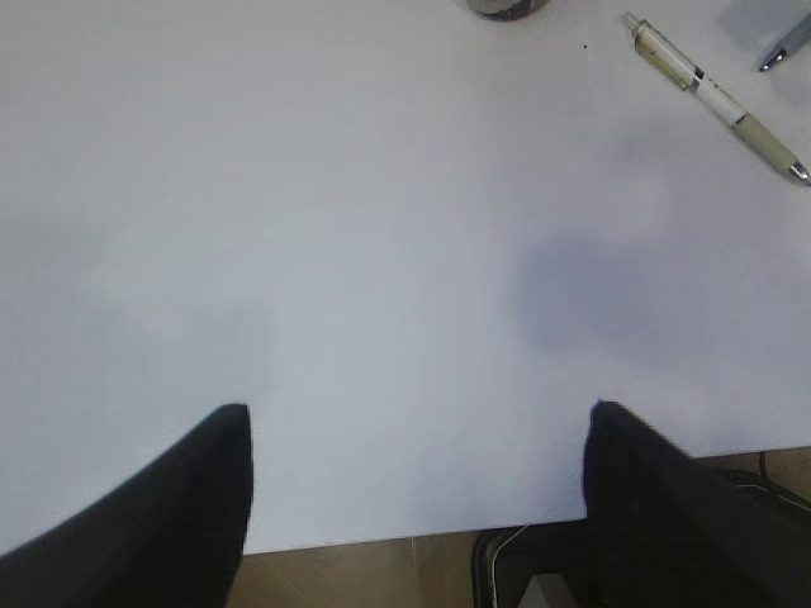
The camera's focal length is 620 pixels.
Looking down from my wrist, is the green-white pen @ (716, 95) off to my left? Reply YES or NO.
NO
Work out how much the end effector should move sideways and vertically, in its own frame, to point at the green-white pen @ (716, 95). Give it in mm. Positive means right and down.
(179, -43)
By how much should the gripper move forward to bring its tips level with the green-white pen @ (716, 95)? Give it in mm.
286
